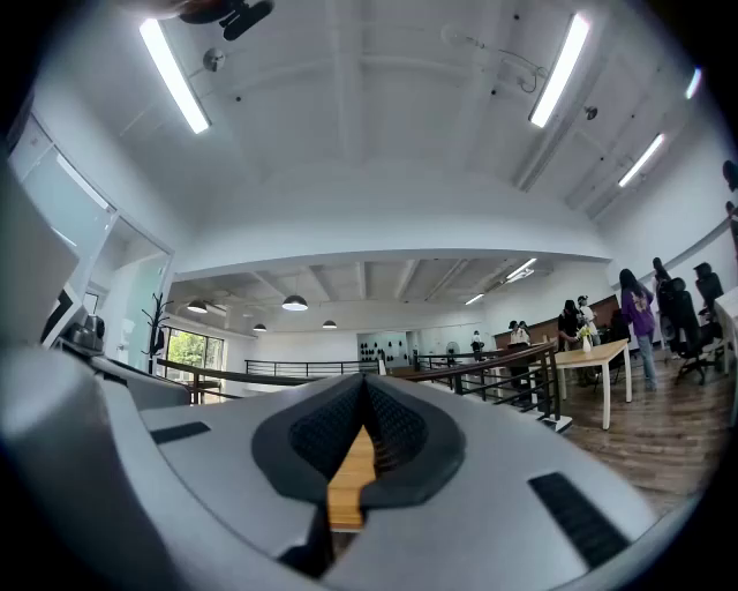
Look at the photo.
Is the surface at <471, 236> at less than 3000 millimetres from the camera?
Yes

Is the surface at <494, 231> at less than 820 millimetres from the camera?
No

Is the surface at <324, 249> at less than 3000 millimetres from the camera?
Yes

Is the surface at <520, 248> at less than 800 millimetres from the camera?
No

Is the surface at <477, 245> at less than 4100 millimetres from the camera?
Yes

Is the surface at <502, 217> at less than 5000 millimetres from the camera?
Yes

